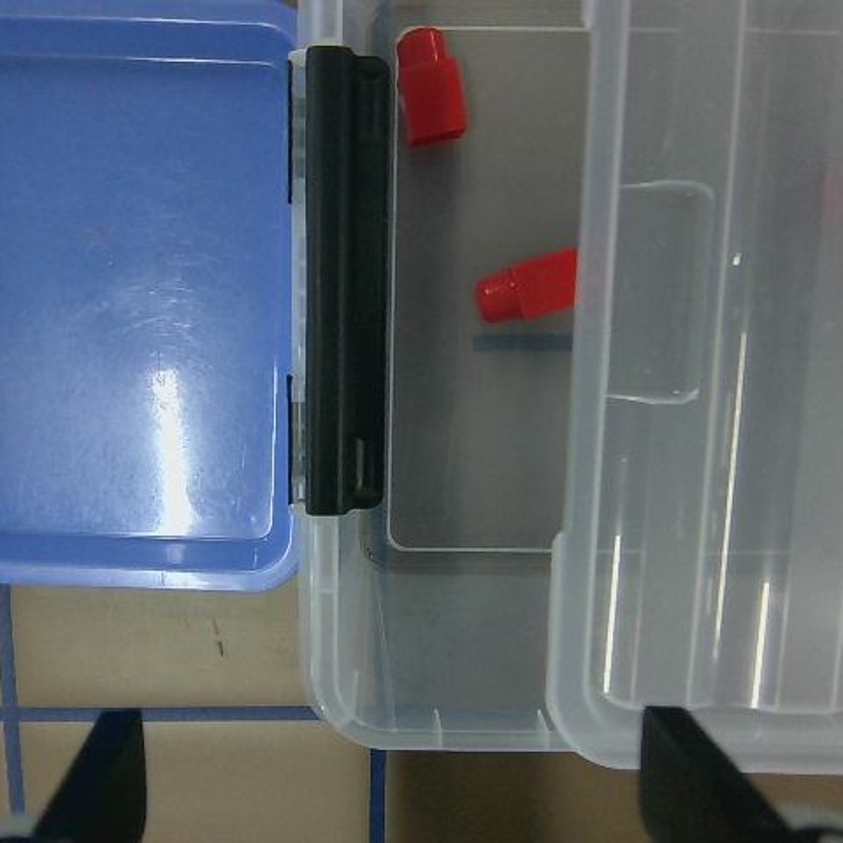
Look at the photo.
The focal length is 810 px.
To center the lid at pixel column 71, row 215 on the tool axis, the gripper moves 6.6 in to the left and 5.8 in up.
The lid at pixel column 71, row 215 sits 15.9 in from the gripper's fingertips.
